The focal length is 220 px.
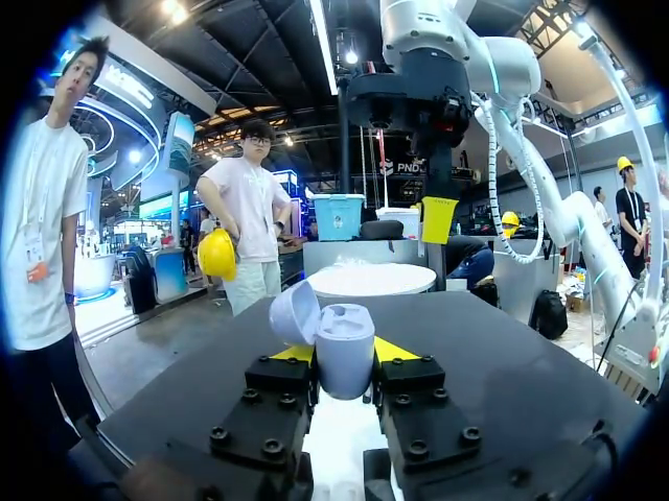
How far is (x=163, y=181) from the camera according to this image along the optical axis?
8.160 feet

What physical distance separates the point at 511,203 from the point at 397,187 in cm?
305.0

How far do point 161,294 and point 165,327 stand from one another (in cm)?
75.4

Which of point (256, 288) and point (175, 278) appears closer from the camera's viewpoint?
point (256, 288)

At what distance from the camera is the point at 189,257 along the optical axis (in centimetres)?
395.8

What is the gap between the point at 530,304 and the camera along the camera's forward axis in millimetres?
1367

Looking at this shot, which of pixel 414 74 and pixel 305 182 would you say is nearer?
pixel 414 74

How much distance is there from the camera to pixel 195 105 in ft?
7.844

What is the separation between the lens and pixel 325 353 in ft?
0.285

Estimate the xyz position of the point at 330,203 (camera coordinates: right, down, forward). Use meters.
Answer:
(-0.091, -0.347, 1.427)

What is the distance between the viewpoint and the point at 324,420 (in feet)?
0.600

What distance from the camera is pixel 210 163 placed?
470.6 cm

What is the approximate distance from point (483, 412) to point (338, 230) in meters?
1.352

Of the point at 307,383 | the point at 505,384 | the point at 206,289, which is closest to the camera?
the point at 307,383

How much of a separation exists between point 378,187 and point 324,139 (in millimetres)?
2013

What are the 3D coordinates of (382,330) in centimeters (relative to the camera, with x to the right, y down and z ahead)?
(7.5, 15.1, 42.2)

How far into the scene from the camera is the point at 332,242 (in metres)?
1.347

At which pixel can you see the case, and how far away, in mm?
(345, 342), 85 mm
